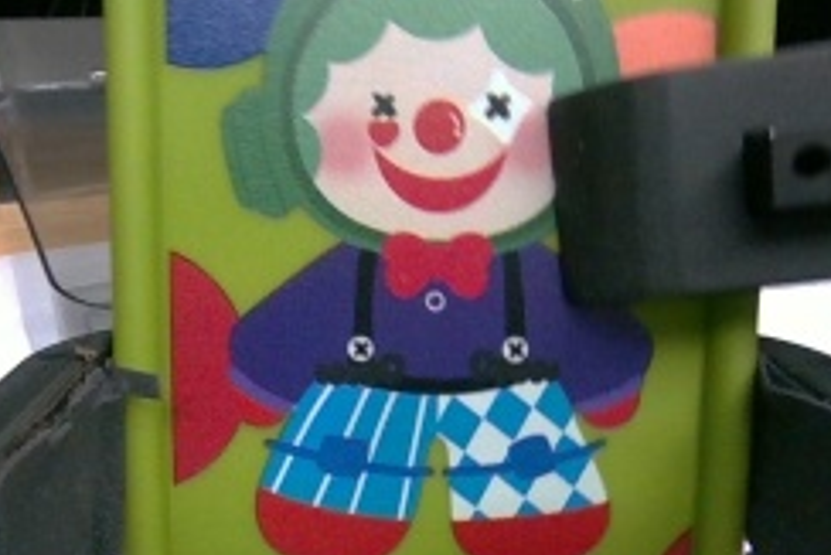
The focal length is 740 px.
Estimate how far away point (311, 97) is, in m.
0.087
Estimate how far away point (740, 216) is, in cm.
7.6
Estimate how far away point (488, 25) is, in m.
0.085
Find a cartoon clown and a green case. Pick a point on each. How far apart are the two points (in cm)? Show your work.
Cartoon clown: pixel (441, 379), depth ≈ 9.2 cm
Green case: pixel (437, 451), depth ≈ 9.4 cm
Difference across the image ≈ 0.9 cm
Depth difference = 9.4 − 9.2 = 0.2 cm
Distance = √(difference across the image² + depth difference²) = √(0.9² + 0.2²) = 0.9 cm
